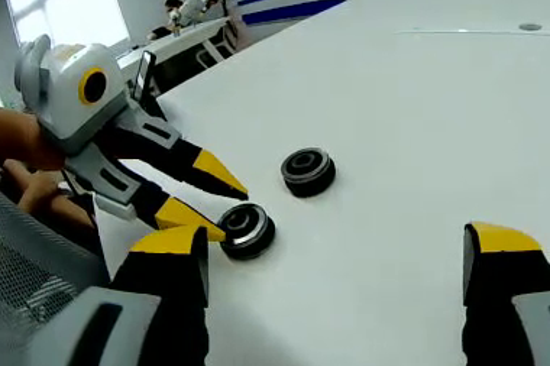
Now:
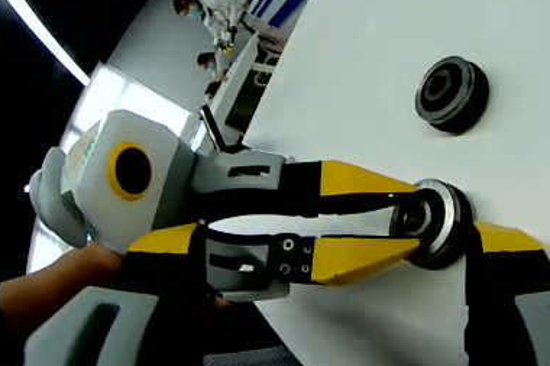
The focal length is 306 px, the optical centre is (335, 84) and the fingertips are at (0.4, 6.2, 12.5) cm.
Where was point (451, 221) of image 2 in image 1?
[254, 234]
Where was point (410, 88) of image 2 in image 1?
[290, 150]
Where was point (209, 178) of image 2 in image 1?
[129, 121]
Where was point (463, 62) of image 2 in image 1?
[326, 157]
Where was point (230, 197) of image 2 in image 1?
[135, 139]
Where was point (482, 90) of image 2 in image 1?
[326, 180]
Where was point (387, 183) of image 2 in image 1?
[233, 181]
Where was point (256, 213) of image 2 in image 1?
[145, 160]
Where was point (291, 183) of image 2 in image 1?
[177, 150]
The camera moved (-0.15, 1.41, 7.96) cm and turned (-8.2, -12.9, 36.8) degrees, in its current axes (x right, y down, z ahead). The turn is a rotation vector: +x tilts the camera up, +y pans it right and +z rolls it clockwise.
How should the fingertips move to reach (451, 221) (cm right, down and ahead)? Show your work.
In image 1: (254, 234)
Lens distortion: too large to triangulate
Depth ≈ 11.5 cm
Right of the camera ≈ 4.9 cm
Down from the camera ≈ 5.9 cm
From the fingertips = (right, down, depth) − fingertips = (4.9, 5.9, 11.5) − (0.4, 6.2, 12.5) = (4.5, -0.3, -1.0) cm
Between the fingers? maybe
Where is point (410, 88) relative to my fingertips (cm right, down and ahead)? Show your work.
In image 1: (290, 150)
Lens distortion: too large to triangulate
Depth ≈ 22.3 cm
Right of the camera = (x − centre x) × depth / focal length = (410 − 335) × 22.3 / 306 = 5.5 cm
Down from the camera = (y − centre y) × depth / focal length = (88 − 84) × 22.3 / 306 = 0.3 cm
From the fingertips = (right, down, depth) − fingertips = (5.5, 0.3, 22.3) − (0.4, 6.2, 12.5) = (5.1, -5.9, 9.8) cm
Between the fingers? no
